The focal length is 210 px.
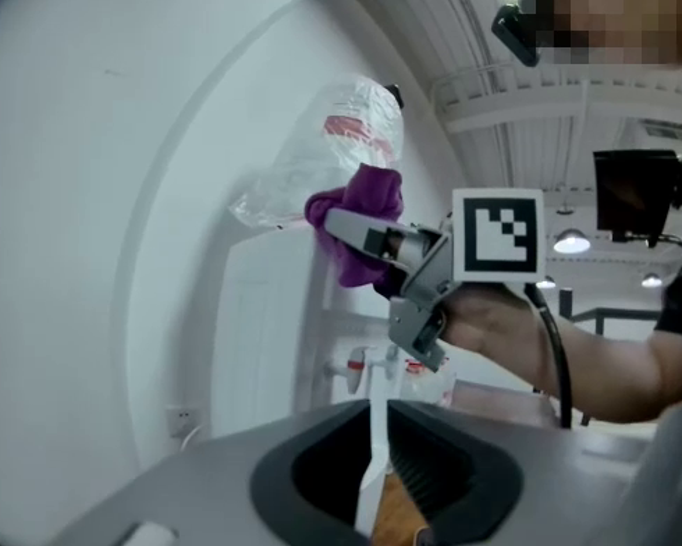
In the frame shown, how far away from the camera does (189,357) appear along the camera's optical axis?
0.46 m

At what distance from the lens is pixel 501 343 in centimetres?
13.3

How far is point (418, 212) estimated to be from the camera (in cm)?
144.1

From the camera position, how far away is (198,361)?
1.551ft

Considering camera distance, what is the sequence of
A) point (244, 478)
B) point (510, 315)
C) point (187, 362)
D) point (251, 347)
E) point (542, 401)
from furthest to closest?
point (542, 401)
point (187, 362)
point (251, 347)
point (510, 315)
point (244, 478)

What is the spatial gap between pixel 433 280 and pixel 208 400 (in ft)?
2.10

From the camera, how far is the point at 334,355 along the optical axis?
293mm

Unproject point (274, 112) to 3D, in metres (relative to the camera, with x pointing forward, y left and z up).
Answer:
(0.655, 0.244, 0.572)

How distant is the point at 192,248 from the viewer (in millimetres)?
491

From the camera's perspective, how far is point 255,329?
27.8 cm

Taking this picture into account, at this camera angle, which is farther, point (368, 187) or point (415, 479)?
point (368, 187)

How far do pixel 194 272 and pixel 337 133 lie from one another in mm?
463

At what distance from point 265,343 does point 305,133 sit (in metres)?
0.38

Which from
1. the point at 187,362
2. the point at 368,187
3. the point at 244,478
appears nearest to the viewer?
the point at 244,478

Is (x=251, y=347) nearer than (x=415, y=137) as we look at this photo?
Yes

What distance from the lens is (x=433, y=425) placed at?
0.07 meters

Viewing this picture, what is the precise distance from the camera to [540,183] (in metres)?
2.13

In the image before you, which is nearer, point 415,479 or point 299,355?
point 415,479

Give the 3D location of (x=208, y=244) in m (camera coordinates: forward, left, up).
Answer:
(0.520, 0.352, 0.081)

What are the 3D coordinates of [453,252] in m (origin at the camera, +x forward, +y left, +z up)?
(0.130, -0.075, 0.015)

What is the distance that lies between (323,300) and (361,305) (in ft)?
0.23

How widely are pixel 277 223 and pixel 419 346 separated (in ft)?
0.87

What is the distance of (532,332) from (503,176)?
132.94 inches
